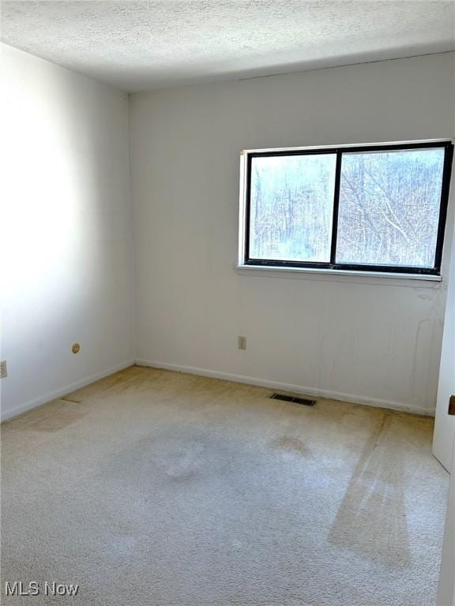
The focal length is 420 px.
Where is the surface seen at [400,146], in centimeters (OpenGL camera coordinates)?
(125, 114, -302)

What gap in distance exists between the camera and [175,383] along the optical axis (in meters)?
3.71

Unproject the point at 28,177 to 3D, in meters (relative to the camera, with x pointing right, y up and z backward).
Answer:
(-1.42, 0.89, -2.98)

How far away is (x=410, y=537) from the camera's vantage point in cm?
187

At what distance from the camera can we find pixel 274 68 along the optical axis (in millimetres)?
3119

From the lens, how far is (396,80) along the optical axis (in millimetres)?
2908

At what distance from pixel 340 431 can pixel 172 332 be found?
183 centimetres

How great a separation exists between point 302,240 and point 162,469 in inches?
81.0

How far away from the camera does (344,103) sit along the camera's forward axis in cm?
309

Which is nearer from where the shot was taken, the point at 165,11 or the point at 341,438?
the point at 165,11

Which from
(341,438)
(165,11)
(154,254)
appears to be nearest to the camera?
(165,11)

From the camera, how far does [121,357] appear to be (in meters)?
4.04

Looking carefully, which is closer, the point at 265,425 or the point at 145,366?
the point at 265,425

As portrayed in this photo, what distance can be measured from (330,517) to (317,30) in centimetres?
267

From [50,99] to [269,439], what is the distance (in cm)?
292

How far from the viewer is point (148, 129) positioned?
150 inches

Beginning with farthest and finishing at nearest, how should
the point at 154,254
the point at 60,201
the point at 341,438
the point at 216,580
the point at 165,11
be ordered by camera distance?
the point at 154,254
the point at 60,201
the point at 341,438
the point at 165,11
the point at 216,580

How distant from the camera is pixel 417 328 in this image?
3076 millimetres

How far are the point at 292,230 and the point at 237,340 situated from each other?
108 centimetres

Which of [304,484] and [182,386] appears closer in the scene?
[304,484]

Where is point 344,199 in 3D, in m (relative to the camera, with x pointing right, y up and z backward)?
(0.90, 0.80, -3.21)

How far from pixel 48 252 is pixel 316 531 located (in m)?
2.62

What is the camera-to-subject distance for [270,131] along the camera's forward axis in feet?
11.0
